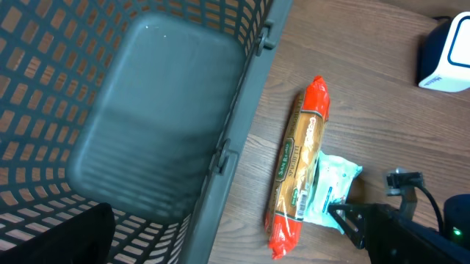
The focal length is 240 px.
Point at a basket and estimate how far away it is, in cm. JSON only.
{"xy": [134, 75], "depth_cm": 44.1}
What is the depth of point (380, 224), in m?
0.083
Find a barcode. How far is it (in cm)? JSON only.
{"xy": [304, 194], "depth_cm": 39.0}
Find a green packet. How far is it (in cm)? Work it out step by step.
Pixel: (336, 171)
Endpoints: (321, 225), (341, 157)
Size in pixels = sqrt((341 - 321)**2 + (225 - 157)**2) = 71 px
Real size ~ 12.5 cm
Depth = focal length * real size / size in pixels = 240 * 12.5 / 71 = 42.3 cm
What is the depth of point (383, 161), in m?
0.463
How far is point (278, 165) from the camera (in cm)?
42.5
